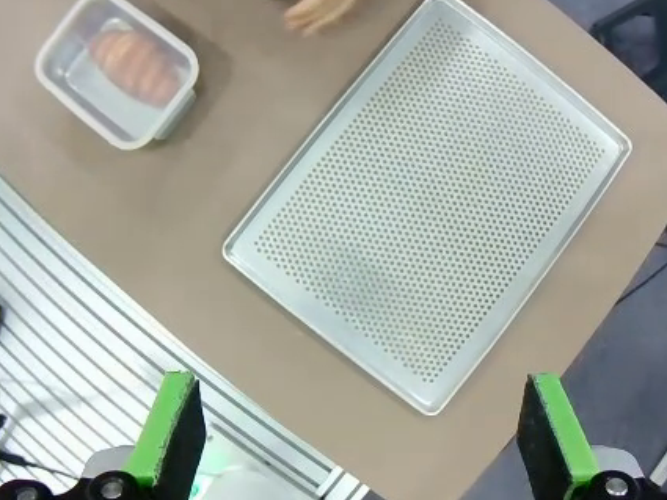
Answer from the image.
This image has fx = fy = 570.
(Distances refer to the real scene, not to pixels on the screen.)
Can you estimate how far pixel (528,11) is from pixel (655,347)? Answer in a sentence.
It's about 126.2 centimeters.
How far does the perforated metal tray near (429,193) lie from the point of view of this shot? Tell me briefly.
Approximately 62.8 centimeters.
Is the gap between the camera and pixel (615,105) smaller than 27 centimeters?
No
